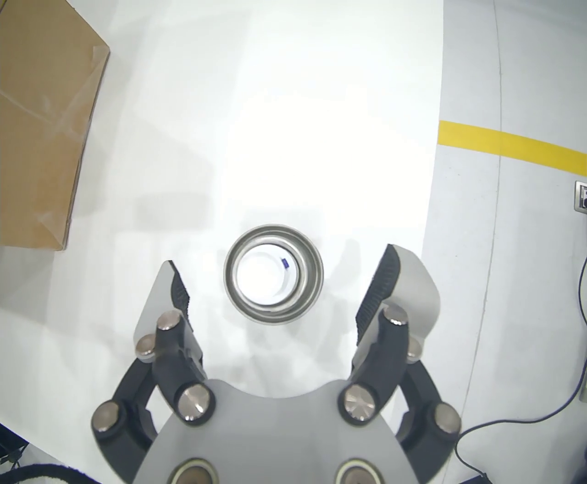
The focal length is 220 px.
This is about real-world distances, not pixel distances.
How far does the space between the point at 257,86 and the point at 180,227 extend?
0.152 meters

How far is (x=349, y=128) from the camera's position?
0.618 feet

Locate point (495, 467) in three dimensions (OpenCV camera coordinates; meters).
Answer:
(0.748, 0.791, 0.668)

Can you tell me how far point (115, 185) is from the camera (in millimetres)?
216

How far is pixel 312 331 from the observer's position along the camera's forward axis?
0.181 m

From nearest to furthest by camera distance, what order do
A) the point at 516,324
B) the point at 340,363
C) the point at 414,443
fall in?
the point at 414,443 < the point at 340,363 < the point at 516,324

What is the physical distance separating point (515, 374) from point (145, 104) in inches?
48.34

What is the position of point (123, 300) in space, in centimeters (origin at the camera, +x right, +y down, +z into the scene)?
(-15.3, 5.5, 20.6)

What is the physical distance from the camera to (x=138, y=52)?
0.736ft

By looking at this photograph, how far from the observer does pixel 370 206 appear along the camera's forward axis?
181 millimetres

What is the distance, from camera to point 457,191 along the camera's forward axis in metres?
0.786

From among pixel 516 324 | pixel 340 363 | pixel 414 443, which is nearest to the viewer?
pixel 414 443

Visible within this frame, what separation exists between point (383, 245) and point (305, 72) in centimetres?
17.4

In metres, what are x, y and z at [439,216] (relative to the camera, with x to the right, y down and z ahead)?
(0.564, -0.095, 0.787)

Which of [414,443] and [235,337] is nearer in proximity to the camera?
[414,443]

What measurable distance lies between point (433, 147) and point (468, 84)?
3.447 feet

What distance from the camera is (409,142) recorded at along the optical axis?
181mm

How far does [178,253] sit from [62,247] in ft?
0.443

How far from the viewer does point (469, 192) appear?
2.563 ft

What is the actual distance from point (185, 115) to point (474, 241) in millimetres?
968

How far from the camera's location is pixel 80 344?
0.210 meters

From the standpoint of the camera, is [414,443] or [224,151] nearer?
[414,443]

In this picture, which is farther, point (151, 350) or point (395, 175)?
point (395, 175)
